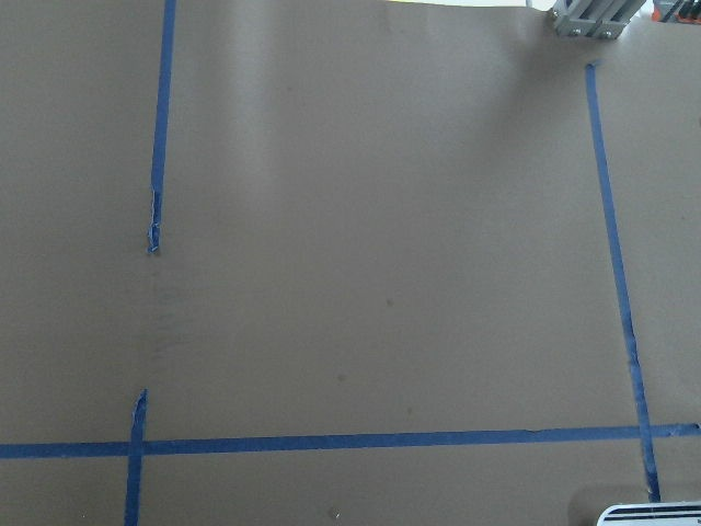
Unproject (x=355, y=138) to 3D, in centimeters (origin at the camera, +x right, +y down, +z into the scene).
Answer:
(0.4, -11.3, 45.4)

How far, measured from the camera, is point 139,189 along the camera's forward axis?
421mm

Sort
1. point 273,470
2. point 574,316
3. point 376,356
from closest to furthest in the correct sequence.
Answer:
point 273,470 < point 376,356 < point 574,316

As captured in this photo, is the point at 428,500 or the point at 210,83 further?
the point at 210,83

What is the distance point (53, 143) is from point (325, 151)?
0.226 metres

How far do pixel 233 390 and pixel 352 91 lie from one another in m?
0.280

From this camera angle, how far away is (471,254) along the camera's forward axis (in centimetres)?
44.0

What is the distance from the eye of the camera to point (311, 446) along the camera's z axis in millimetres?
388

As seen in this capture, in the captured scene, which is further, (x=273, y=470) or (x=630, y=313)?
(x=630, y=313)

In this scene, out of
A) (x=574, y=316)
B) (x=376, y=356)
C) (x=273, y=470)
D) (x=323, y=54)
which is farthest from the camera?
(x=323, y=54)

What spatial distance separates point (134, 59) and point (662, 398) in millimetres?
540

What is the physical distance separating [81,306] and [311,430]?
20.1cm

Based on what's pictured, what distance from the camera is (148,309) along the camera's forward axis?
398 mm

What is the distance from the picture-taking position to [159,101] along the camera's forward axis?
441 millimetres

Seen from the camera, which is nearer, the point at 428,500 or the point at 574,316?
the point at 428,500

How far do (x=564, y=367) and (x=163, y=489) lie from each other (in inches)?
12.91

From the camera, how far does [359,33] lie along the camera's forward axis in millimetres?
481

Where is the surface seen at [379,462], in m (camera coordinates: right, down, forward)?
(0.022, 0.151, 0.390)

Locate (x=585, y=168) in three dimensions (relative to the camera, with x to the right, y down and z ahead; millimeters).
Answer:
(217, -91, 472)

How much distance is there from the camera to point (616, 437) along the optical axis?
0.415 m

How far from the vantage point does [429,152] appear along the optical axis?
45.9 centimetres

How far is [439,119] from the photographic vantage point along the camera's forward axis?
0.468 meters

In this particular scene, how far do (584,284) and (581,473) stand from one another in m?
0.156
